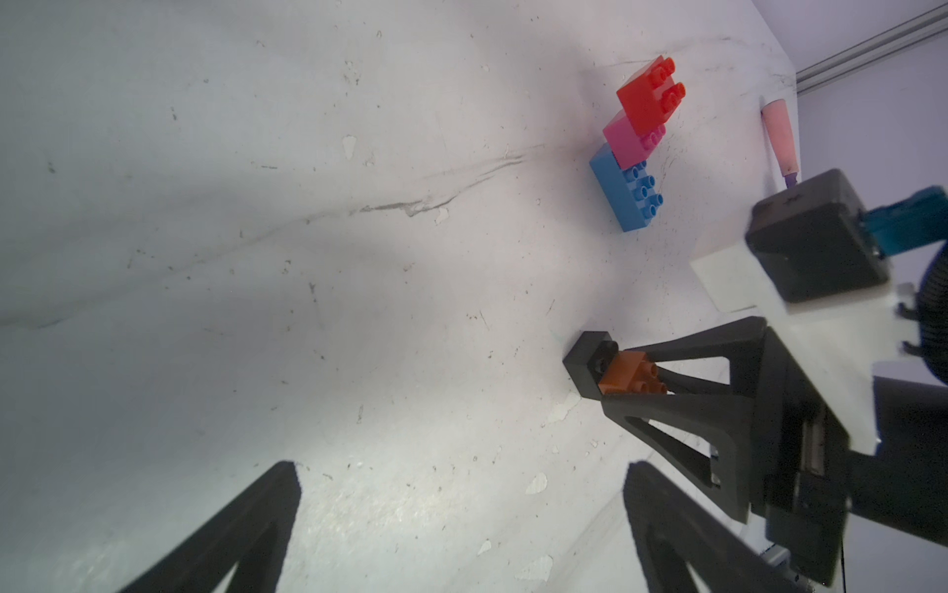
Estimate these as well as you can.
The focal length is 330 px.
Compared with the jaws, is the pink brick on the left or the right? -> right
Depth to the pink brick, please. In centimetres, please. No need to be exact. Write numbers in words. -> twenty-three centimetres
